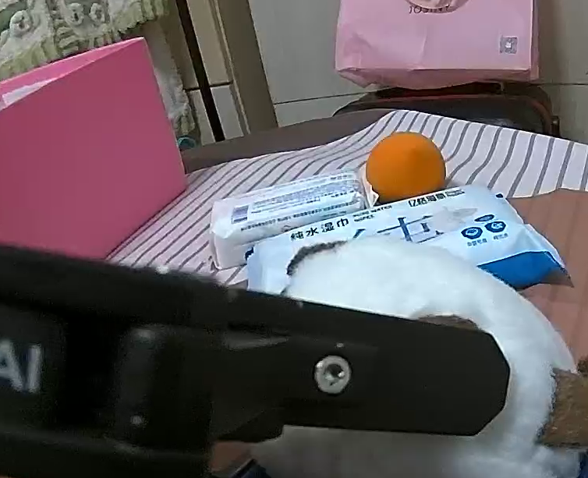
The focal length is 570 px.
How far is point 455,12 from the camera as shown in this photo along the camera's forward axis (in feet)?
2.580

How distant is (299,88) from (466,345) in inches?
42.43

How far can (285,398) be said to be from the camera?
7.2cm

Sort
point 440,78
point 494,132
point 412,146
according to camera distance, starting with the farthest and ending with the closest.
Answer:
point 440,78, point 494,132, point 412,146

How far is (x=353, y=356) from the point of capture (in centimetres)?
7.7

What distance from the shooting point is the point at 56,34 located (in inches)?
41.88

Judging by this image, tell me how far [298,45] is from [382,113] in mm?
660

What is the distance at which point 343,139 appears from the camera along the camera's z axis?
430 millimetres

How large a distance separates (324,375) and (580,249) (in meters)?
0.187

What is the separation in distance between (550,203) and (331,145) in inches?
7.75

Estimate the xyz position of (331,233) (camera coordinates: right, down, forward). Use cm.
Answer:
(1.6, -0.2, 25.4)

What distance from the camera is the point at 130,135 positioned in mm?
349

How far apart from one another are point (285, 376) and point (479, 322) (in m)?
0.051

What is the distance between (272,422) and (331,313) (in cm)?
1.6

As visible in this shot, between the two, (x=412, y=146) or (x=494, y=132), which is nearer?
(x=412, y=146)

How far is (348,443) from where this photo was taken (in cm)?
10.3

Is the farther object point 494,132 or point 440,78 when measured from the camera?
point 440,78

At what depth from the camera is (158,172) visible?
373 millimetres

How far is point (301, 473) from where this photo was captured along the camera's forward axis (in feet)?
0.365

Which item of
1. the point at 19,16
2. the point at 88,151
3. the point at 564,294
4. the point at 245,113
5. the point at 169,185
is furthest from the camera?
the point at 245,113

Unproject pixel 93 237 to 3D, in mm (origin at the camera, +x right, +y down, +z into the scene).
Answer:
(-119, -3, 330)

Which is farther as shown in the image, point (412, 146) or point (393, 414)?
point (412, 146)

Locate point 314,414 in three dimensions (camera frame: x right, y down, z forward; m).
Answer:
(0.002, 0.024, 0.077)
